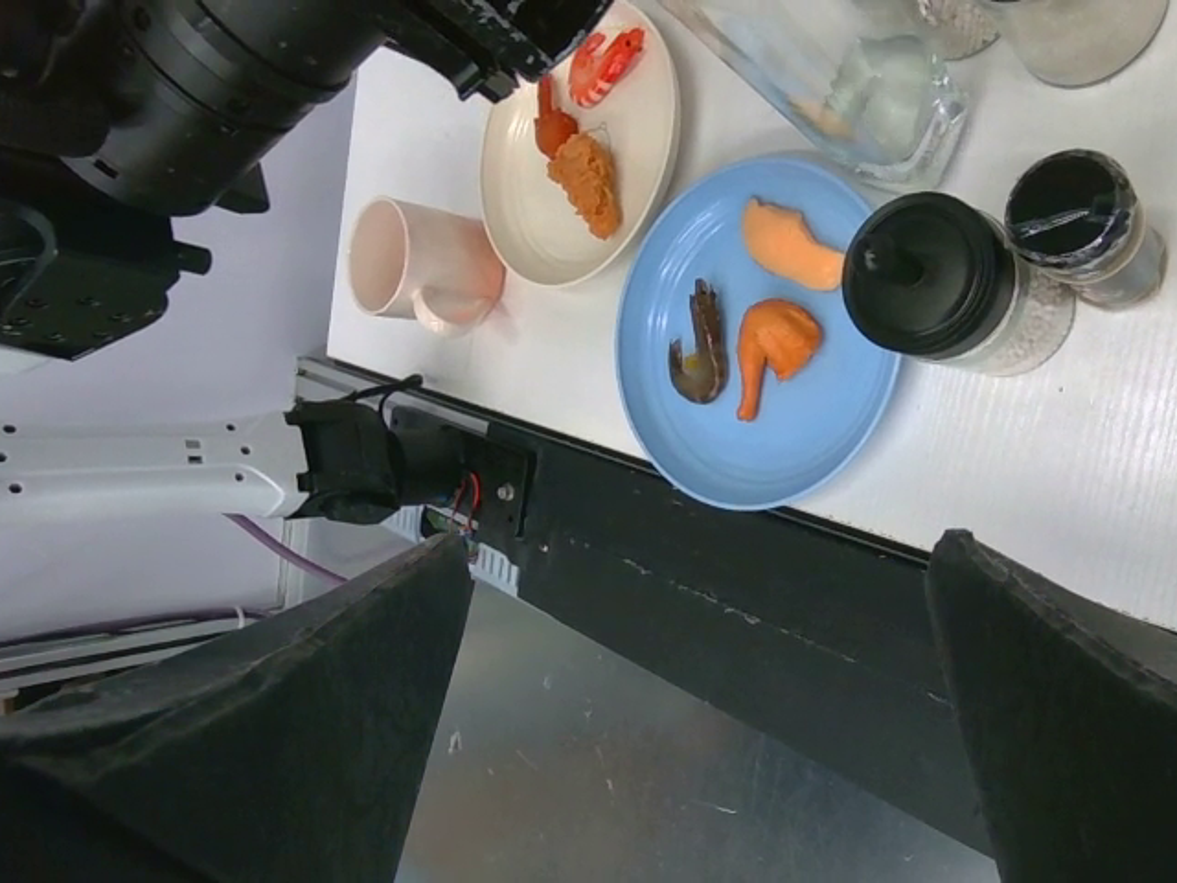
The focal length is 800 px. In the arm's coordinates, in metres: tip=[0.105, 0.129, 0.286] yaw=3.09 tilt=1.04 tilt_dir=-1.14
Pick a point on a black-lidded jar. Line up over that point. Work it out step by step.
Black-lidded jar: at (949, 302)
Where the gripper would land: (1079, 479)
Error right in the image ≈ -0.018 m
Error up in the image ≈ 0.069 m
Image right, in the arm's axes = (cos(yaw), sin(yaw)) = (cos(3.09), sin(3.09)) = (-0.999, 0.052)
Image up, in the arm's axes = (-sin(yaw), cos(yaw)) = (-0.052, -0.999)
Move = error right × image right + error up × image up = -0.018 × (-0.999, 0.052) + 0.069 × (-0.052, -0.999) = (0.014, -0.070) m
Target = tip + move = (0.105, 0.129) + (0.014, -0.070) = (0.119, 0.059) m
Length of the move = √(0.014² + (-0.070)²) = 0.071 m
Lined up to begin with (within 0.02 m)? 0.071 ≥ 0.02, so no
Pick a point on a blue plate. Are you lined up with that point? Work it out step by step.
Blue plate: at (740, 464)
Where the gripper would land: (1079, 479)
Error right in the image ≈ -0.188 m
Error up in the image ≈ 0.004 m
Image right, in the arm's axes = (cos(yaw), sin(yaw)) = (cos(3.09), sin(3.09)) = (-0.999, 0.052)
Image up, in the arm's axes = (-sin(yaw), cos(yaw)) = (-0.052, -0.999)
Move = error right × image right + error up × image up = -0.188 × (-0.999, 0.052) + 0.004 × (-0.052, -0.999) = (0.188, -0.014) m
Target = tip + move = (0.105, 0.129) + (0.188, -0.014) = (0.293, 0.115) m
Length of the move = √(0.188² + (-0.014)²) = 0.189 m
Lined up (within 0.02 m)? 0.189 ≥ 0.02, so no
